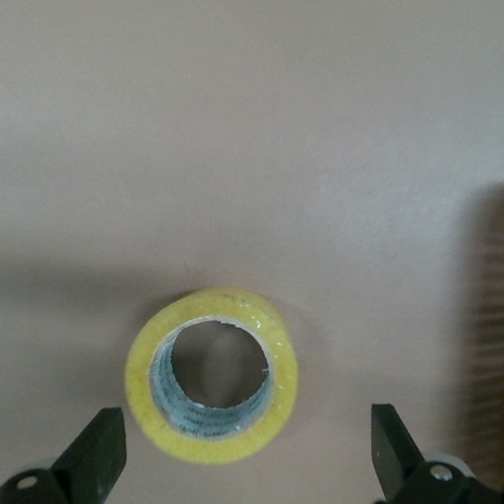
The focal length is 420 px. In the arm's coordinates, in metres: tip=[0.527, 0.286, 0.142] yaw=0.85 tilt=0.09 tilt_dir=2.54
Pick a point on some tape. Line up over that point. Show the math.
Tape: pixel (198, 433)
Where the gripper would land: (259, 355)
Offset right in the picture ≈ -0.039 m
Offset up in the picture ≈ -0.051 m
Picture right, in the arm's axes = (cos(yaw), sin(yaw)) = (cos(0.85), sin(0.85)) = (0.660, 0.751)
Picture up, in the arm's axes = (-sin(yaw), cos(yaw)) = (-0.751, 0.660)
Move = offset right · picture right + offset up · picture up = -0.039 · (0.660, 0.751) + (-0.051) · (-0.751, 0.660) = (0.013, -0.063) m
Target = tip + move = (0.527, 0.286) + (0.013, -0.063) = (0.540, 0.223) m
Length of the move = √(0.013² + (-0.063)²) = 0.064 m
Lined up already (within 0.02 m)? 0.064 ≥ 0.02, so no
